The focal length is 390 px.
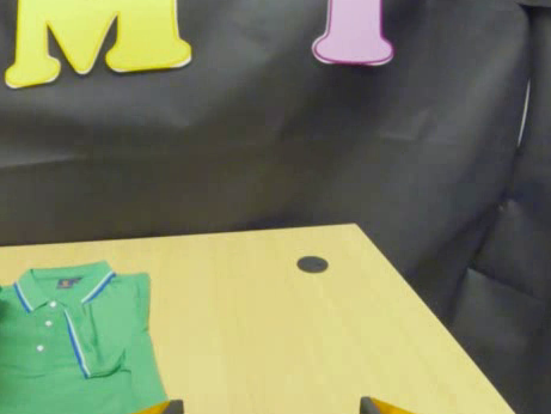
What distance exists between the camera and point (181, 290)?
56.3cm

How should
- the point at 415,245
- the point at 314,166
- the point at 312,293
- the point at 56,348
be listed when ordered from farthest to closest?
the point at 415,245
the point at 314,166
the point at 312,293
the point at 56,348

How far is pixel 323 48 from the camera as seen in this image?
0.63 m

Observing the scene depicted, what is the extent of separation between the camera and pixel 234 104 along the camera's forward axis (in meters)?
0.65

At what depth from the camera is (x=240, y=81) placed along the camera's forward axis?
637 millimetres

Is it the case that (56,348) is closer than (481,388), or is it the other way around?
(481,388)

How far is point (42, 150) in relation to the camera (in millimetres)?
613

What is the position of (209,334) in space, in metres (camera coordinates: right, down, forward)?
(-0.085, 0.186, 0.468)

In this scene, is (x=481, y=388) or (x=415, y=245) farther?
(x=415, y=245)

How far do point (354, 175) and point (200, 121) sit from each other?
319 mm

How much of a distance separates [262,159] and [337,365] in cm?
43.7

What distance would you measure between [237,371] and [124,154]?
46.7 cm

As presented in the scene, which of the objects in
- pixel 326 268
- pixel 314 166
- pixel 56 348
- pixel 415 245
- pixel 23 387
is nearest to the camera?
pixel 23 387

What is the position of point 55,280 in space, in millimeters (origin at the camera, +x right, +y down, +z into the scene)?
(-369, 132, 556)

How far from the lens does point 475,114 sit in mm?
706

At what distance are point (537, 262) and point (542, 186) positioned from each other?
19.0cm

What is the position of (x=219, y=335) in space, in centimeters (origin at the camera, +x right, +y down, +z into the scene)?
(-7.2, 18.7, 46.6)

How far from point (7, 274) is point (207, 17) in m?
0.63

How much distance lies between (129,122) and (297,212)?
1.241 feet

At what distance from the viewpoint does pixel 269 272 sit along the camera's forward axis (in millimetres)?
622

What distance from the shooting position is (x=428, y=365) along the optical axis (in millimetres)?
409

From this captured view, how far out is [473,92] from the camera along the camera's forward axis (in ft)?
2.26

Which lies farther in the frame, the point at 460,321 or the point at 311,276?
the point at 460,321
